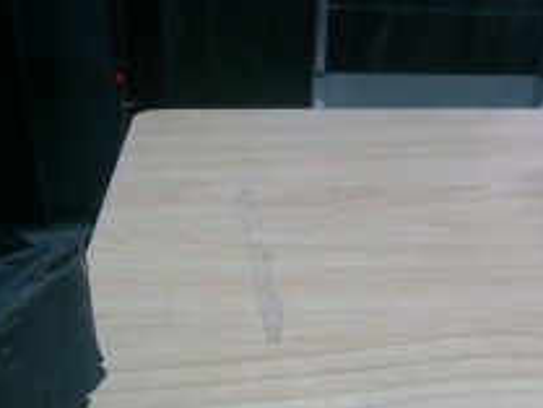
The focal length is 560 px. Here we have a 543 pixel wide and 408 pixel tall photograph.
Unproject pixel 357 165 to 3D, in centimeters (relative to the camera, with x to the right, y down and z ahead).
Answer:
(6.6, -2.9, 42.9)

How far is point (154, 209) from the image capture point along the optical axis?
36.3 centimetres

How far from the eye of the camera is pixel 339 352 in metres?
0.23

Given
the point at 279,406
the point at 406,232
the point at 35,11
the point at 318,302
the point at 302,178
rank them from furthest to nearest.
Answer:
1. the point at 35,11
2. the point at 302,178
3. the point at 406,232
4. the point at 318,302
5. the point at 279,406

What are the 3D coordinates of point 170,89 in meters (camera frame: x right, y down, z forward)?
(-0.236, -0.267, 1.371)

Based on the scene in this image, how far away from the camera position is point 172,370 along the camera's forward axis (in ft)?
0.74

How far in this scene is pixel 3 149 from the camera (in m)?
1.37

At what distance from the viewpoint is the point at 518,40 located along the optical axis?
1.40m

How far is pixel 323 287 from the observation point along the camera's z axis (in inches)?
10.98

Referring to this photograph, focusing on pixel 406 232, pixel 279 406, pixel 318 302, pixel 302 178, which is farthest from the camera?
pixel 302 178

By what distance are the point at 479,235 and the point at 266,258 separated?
12.8cm

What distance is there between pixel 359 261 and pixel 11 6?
1.22 meters

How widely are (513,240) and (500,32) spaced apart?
1235 millimetres

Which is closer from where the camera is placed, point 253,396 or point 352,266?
point 253,396

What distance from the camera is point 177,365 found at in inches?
9.04

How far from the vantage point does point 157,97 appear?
4.556 ft

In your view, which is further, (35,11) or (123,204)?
(35,11)

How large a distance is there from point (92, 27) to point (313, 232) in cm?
114.7

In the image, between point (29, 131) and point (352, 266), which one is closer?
point (352, 266)

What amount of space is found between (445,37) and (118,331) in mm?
1316

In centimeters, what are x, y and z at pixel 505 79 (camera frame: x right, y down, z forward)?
(60.2, -31.9, 142.5)

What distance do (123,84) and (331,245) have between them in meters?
1.14

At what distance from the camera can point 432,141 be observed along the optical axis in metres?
0.48
